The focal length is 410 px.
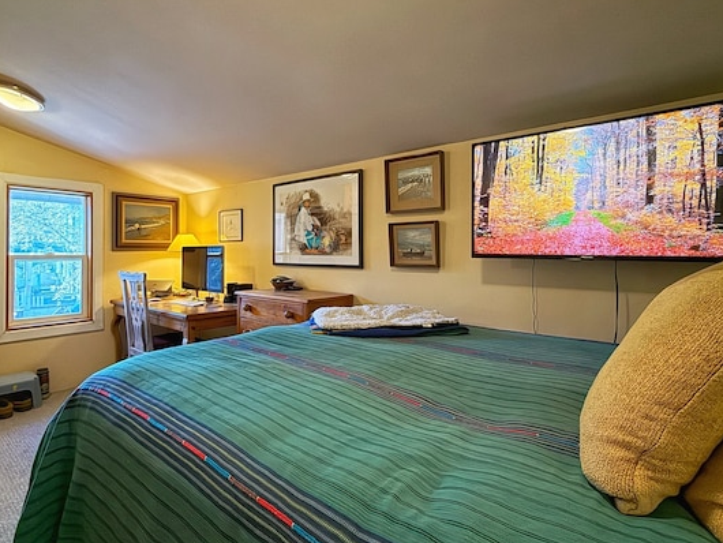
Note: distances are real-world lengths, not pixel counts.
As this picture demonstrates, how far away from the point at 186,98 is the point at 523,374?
7.98 ft

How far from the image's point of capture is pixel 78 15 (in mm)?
1869

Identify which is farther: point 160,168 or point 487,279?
point 160,168

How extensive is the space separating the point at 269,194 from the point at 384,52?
6.66 ft

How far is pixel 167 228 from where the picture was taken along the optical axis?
438 centimetres

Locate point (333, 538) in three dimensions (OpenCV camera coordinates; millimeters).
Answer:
(-45, 417, 646)

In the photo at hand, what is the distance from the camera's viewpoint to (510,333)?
2.20 m

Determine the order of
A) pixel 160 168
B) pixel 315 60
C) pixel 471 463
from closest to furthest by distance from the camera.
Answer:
pixel 471 463, pixel 315 60, pixel 160 168

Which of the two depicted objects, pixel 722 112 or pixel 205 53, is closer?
pixel 722 112

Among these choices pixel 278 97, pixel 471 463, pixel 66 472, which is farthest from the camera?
pixel 278 97

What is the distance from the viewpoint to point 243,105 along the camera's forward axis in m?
2.54

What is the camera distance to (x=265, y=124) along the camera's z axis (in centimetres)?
273

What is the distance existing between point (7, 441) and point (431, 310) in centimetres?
294

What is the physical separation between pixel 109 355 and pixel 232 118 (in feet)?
9.17

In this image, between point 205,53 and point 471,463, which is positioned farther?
point 205,53

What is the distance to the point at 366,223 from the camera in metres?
3.05

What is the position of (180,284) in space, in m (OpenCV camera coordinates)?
(-2.00, 0.14, 4.45)

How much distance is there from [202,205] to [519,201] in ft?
11.2

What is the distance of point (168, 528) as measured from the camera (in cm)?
89

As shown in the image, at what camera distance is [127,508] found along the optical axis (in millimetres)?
1006

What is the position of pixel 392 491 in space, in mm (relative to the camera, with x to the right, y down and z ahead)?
(52, 382, 722)

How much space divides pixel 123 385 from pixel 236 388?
1.31 feet

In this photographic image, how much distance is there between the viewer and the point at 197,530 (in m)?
0.83
